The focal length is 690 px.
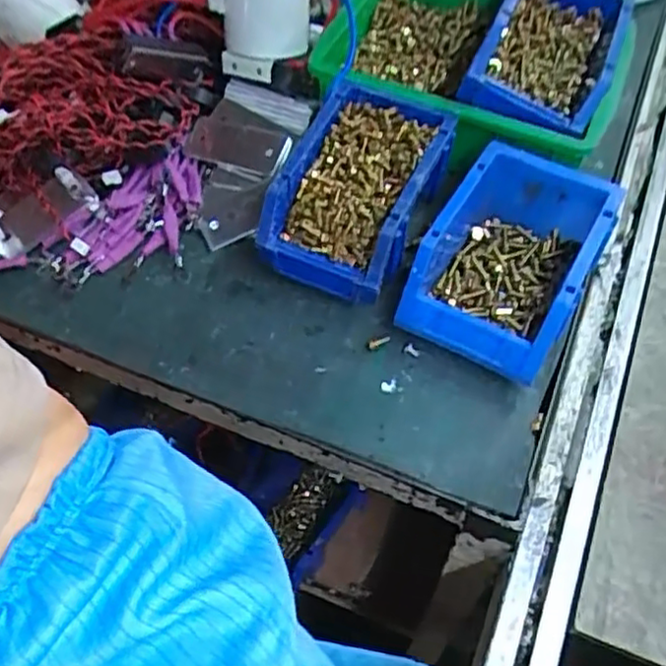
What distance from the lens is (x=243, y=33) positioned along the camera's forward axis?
616 millimetres

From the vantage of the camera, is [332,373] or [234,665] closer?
[234,665]

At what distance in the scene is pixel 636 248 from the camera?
59.7cm

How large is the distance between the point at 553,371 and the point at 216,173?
322 mm

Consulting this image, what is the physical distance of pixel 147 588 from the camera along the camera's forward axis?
21.7 centimetres

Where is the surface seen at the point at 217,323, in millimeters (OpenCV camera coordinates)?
(-87, -7, 522)

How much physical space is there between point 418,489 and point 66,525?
11.25 inches

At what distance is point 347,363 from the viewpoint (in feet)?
1.684

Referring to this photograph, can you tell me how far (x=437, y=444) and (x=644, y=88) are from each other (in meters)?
0.488

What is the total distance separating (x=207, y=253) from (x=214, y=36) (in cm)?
21.2

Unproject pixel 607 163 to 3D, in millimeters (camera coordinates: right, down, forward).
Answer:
(258, -160, 654)

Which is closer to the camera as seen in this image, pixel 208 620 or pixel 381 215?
pixel 208 620

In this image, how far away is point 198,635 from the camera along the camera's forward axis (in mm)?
224

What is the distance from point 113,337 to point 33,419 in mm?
286

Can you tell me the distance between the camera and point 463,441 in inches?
18.77

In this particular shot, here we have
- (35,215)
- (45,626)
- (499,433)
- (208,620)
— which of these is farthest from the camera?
(35,215)

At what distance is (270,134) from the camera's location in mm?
592

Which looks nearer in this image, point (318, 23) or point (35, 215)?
point (35, 215)

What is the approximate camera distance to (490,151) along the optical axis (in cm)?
53.9

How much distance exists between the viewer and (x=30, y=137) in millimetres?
540

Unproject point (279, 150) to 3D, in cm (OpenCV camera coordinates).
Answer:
(-4.5, -15.4, 58.7)

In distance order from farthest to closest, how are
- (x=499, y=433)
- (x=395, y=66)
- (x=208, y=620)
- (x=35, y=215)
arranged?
1. (x=395, y=66)
2. (x=35, y=215)
3. (x=499, y=433)
4. (x=208, y=620)

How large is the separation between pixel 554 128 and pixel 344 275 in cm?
20.9
